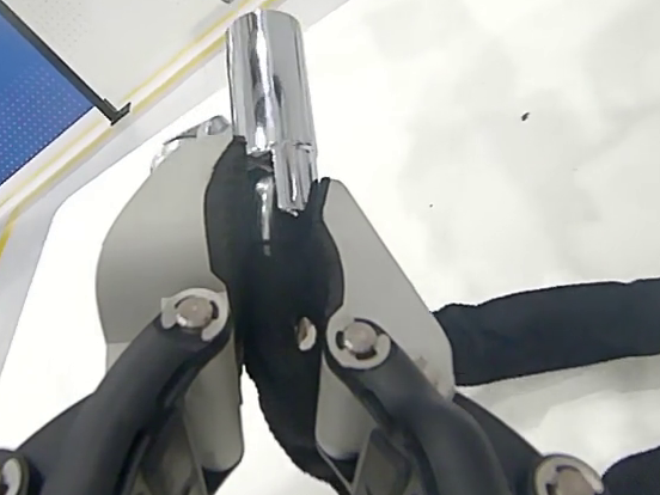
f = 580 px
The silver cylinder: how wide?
Best guess: 0.7 inches.
